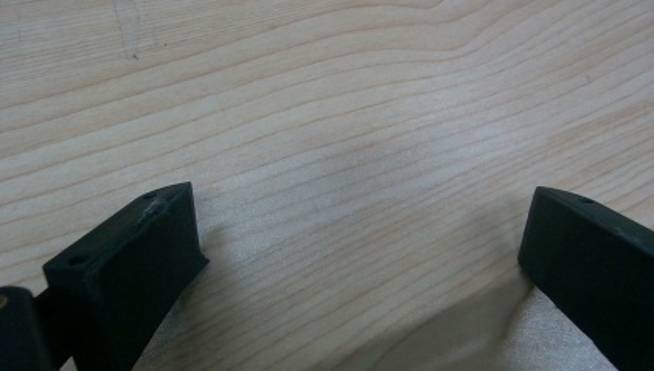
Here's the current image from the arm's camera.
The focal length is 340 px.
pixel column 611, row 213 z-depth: 6.8 cm
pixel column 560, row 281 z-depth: 7.5 cm
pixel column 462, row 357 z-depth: 8.7 cm
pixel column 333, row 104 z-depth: 12.1 cm
